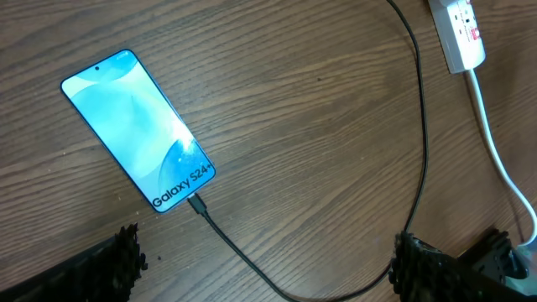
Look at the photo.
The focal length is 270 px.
The side offset from the fingertips to the phone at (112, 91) works out to 15.2 cm to the left.
From where the picture was taken, the phone is about 26.4 cm away.
